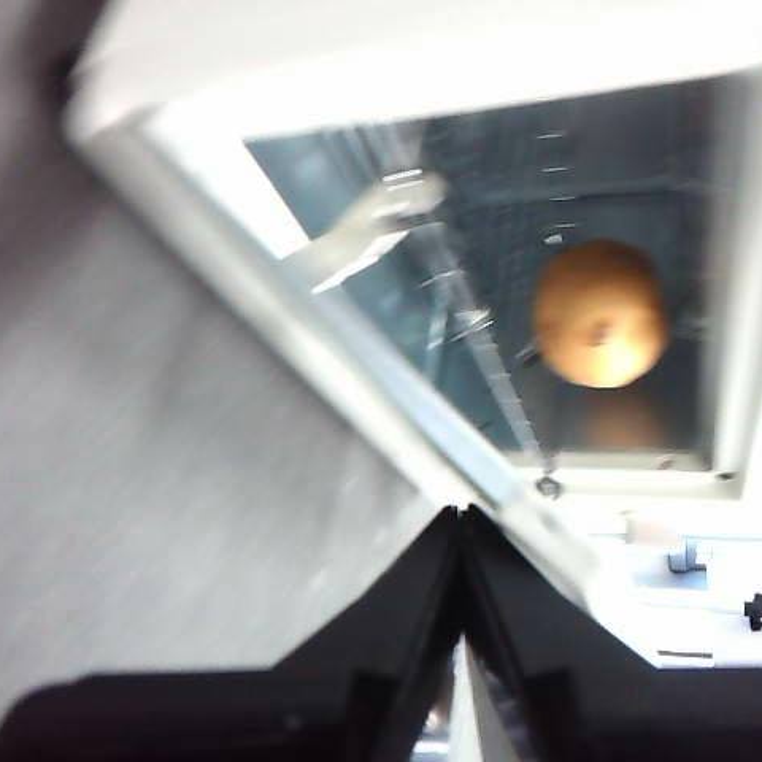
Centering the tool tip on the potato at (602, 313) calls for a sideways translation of 5.9 cm to the right.
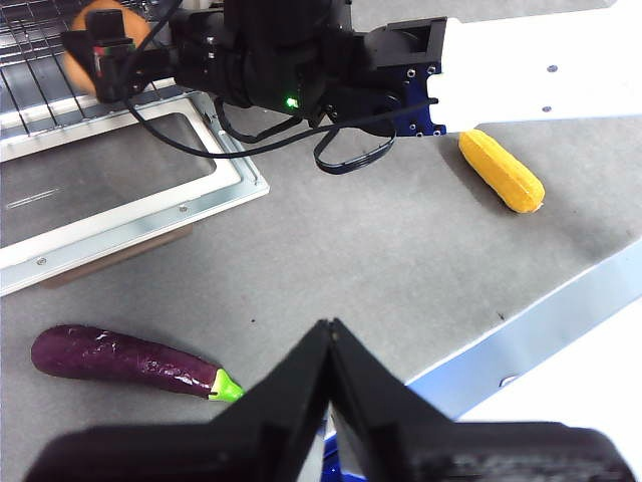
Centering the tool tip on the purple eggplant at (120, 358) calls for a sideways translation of 16.9 cm to the left.
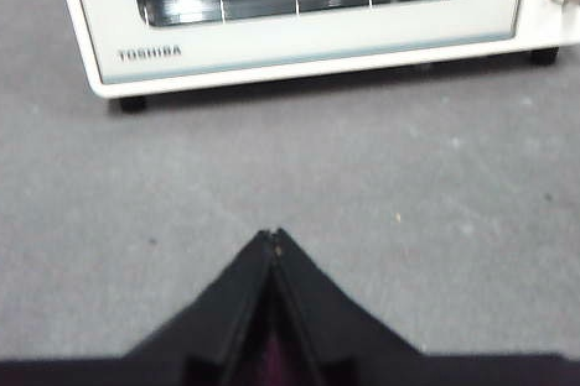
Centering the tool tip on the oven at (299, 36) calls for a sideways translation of 1.9 cm to the right.
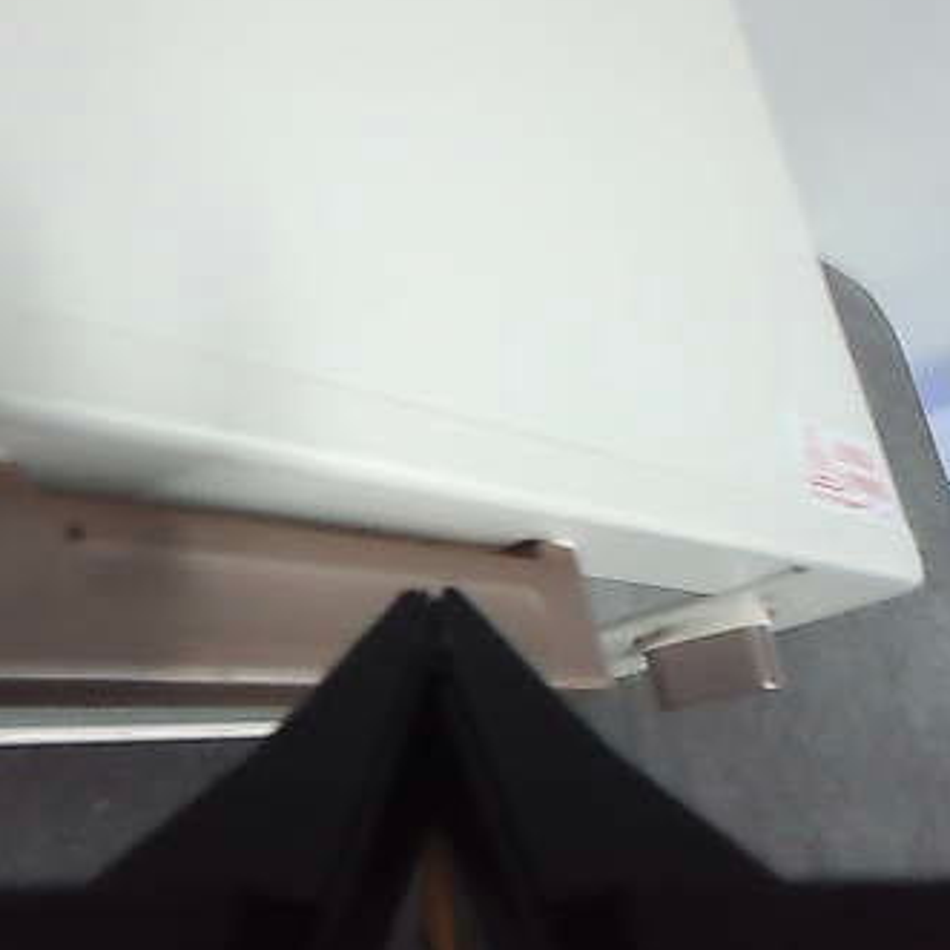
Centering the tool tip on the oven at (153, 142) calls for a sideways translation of 4.1 cm to the left.
